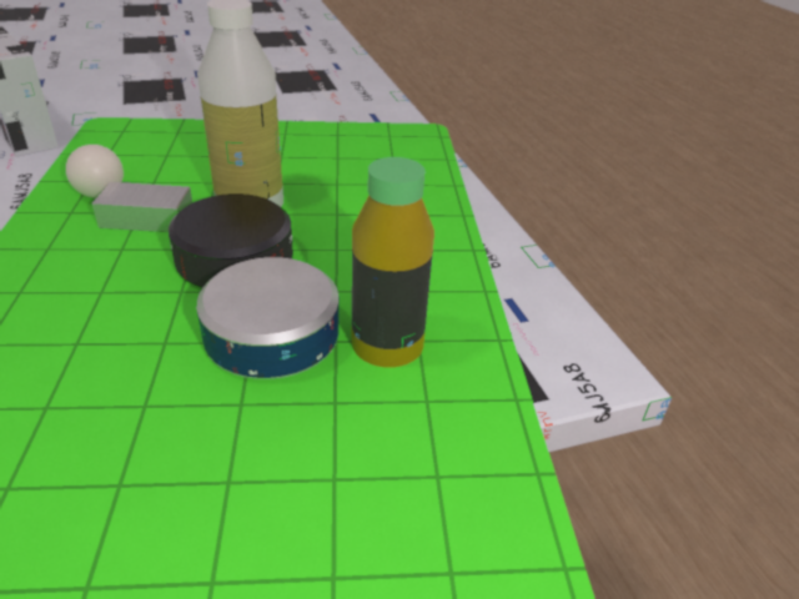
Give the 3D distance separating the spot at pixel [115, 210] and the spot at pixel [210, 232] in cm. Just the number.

10.3

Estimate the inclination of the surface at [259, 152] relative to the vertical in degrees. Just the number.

0

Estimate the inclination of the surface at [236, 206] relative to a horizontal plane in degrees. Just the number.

0

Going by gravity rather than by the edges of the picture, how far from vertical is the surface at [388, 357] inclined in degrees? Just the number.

0

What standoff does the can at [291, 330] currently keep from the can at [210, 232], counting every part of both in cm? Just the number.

0.7

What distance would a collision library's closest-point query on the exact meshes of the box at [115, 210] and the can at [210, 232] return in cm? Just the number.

1.6

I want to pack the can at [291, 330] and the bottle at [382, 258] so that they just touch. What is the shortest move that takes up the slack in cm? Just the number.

0.8

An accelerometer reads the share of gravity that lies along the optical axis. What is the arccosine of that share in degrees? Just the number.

52

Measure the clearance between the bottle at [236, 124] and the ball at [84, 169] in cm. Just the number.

7.5

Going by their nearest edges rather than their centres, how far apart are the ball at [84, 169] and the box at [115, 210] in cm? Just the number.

0.5

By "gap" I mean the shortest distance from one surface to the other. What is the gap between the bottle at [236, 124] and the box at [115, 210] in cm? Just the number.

1.8

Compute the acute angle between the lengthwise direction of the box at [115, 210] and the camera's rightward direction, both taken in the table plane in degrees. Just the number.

2

